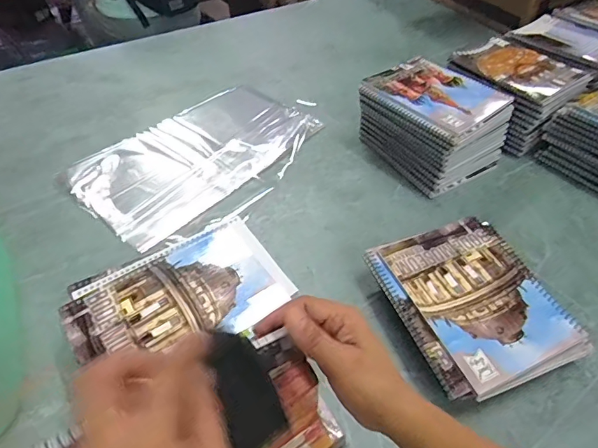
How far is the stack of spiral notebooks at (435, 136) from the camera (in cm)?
74.0
